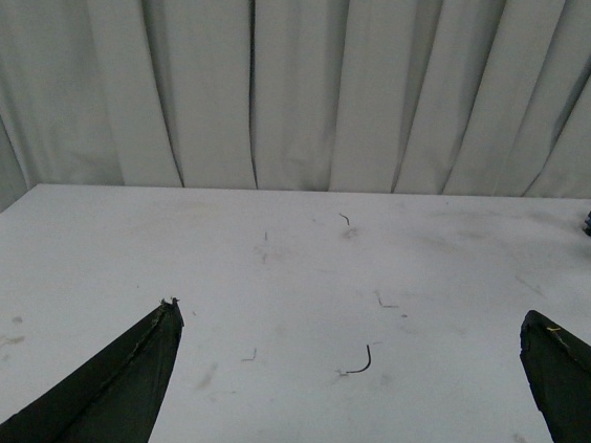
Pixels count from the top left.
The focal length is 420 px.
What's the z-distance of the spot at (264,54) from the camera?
Its depth is about 55.9 centimeters.

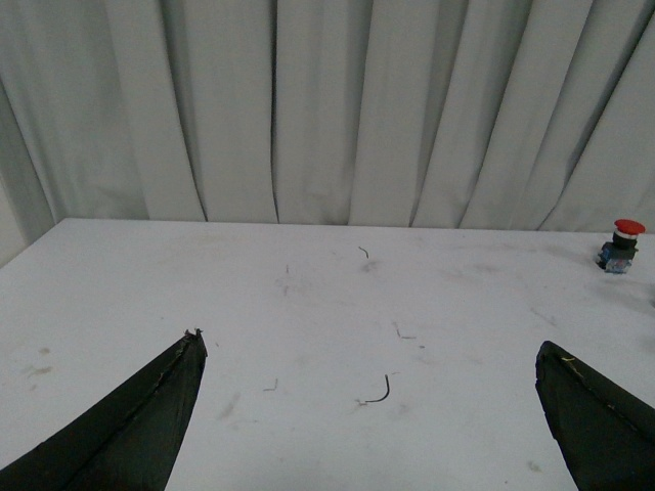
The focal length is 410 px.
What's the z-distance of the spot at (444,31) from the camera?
Its depth is about 53.0 centimeters.

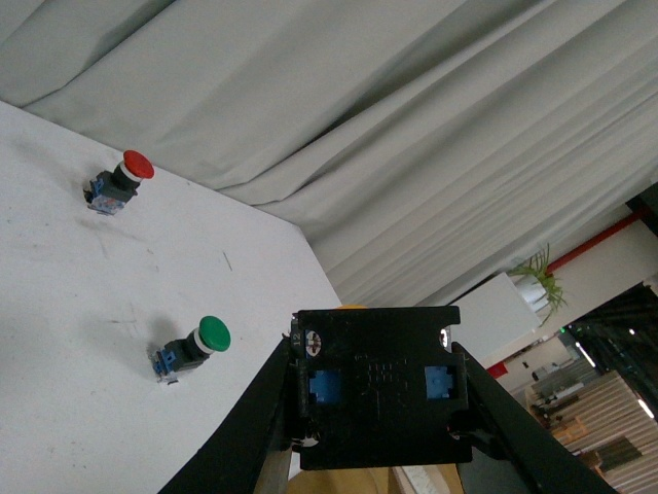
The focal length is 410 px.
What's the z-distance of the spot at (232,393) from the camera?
Its depth is about 48.1 centimeters.

